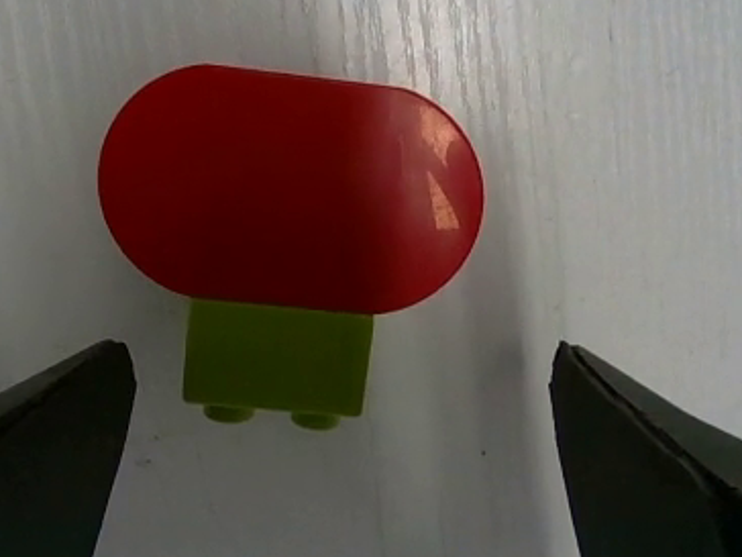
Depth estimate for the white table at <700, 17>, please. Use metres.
0.161

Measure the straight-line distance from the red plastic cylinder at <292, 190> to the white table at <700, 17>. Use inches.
3.7

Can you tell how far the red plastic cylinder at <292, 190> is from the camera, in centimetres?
13.1

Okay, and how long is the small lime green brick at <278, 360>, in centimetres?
3.2

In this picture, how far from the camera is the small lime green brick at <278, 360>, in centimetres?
13.9

